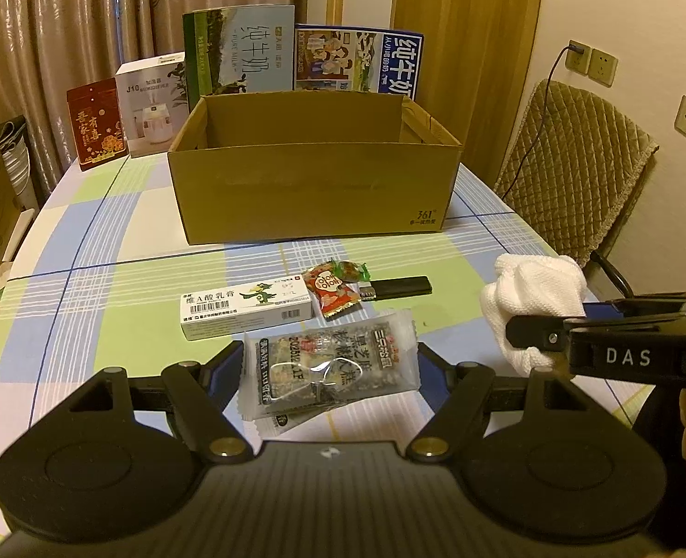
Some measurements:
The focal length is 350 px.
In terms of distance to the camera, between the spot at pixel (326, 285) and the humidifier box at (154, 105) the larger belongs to the humidifier box at (154, 105).
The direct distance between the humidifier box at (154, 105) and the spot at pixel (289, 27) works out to 28.7 cm.
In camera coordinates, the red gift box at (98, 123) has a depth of 48.6 cm.
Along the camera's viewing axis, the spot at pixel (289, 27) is 49.8 cm out.
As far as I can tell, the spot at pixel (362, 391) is 13.7 cm from the camera.
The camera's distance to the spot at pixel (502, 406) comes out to 8.7 cm.
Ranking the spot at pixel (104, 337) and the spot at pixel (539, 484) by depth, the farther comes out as the spot at pixel (104, 337).
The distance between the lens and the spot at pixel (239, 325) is 31.4 cm.
